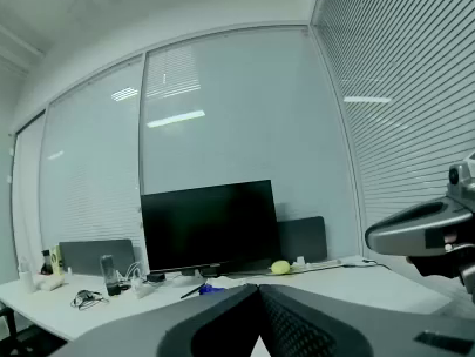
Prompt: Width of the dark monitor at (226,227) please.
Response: 34.8 cm

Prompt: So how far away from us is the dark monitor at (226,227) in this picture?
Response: 78.5 cm

